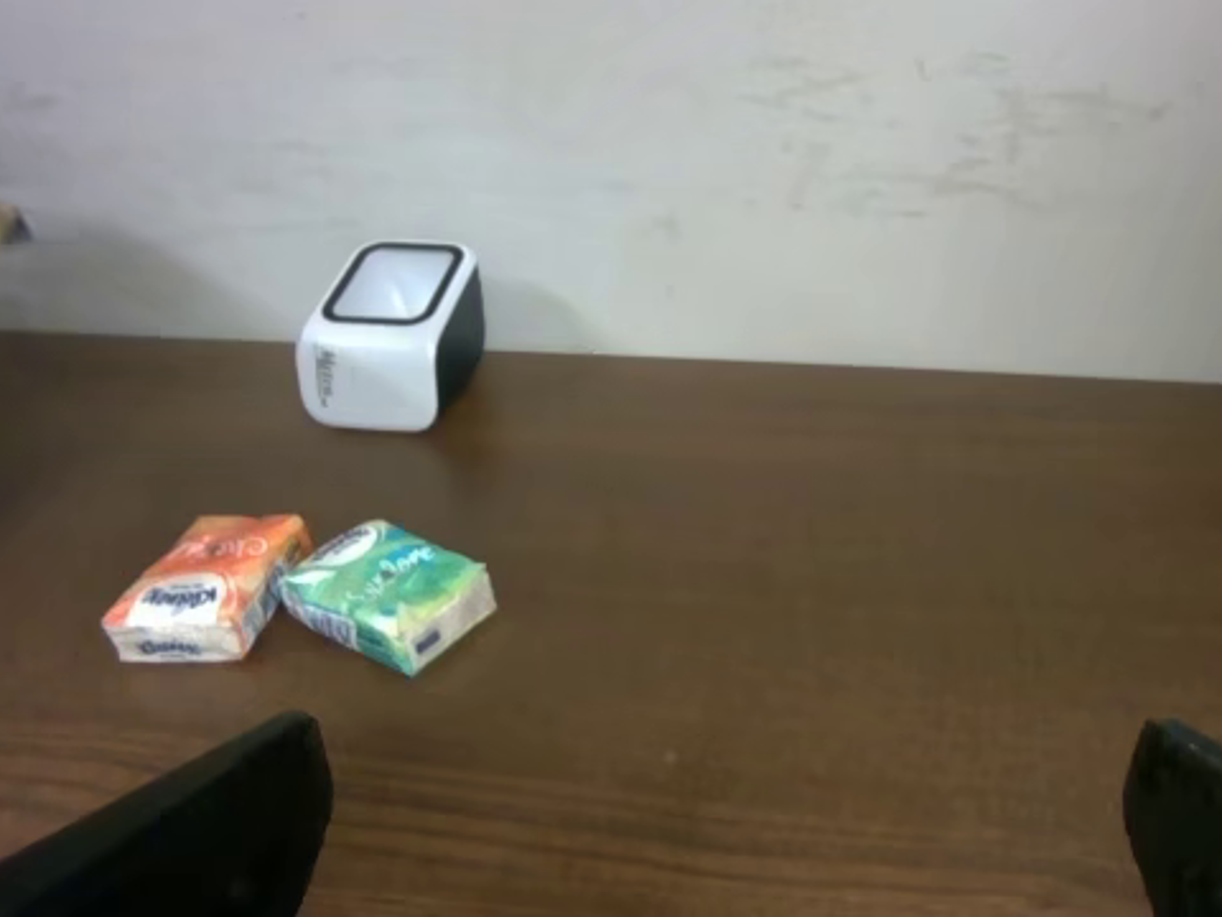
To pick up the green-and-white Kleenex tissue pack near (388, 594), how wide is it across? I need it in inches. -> 3.1 inches
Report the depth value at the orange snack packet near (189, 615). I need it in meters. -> 0.331 meters
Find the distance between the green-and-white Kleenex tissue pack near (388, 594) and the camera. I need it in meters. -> 0.343 meters
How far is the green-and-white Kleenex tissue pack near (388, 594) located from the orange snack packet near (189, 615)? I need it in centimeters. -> 7.8 centimeters
